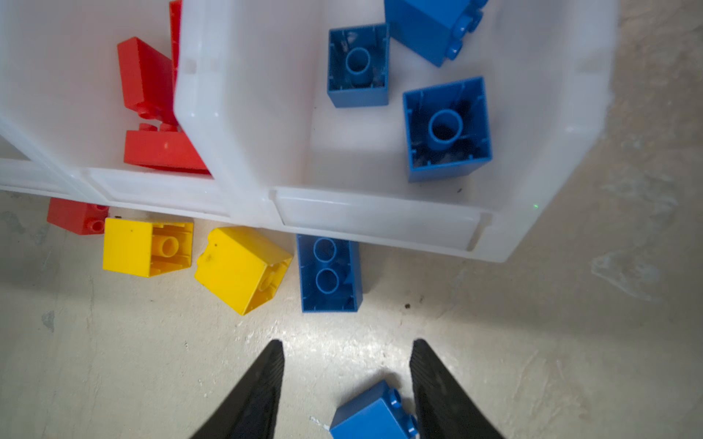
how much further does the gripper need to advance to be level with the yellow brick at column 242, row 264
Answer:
4.9 cm
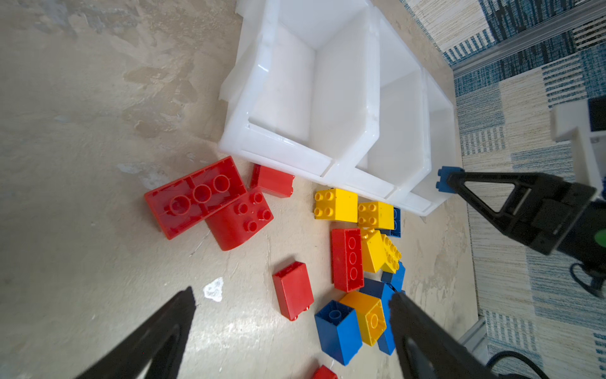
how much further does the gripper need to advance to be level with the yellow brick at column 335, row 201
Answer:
13.0 cm
